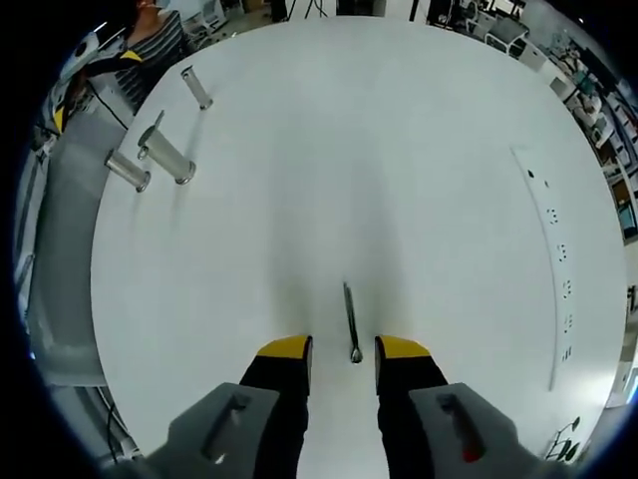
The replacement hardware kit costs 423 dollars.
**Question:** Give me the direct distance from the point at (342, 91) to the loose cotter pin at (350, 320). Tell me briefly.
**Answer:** Roughly 21.0 cm in a straight line.

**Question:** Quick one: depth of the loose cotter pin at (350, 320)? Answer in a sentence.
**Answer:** Its depth is about 12.6 cm.

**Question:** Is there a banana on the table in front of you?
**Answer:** No, there isn't.

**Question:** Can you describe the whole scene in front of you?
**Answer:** I see a white table with a thin metal pin between my black and yellow gripper fingers. Three metal cylinders stand on the left, and a long white strip with dark sockets lies on the right. A cluttered room is visible beyond the table.

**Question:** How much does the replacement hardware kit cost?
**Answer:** 423 dollars

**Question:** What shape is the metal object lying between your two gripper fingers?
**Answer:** It is a long, slim rod with a small rounded end.

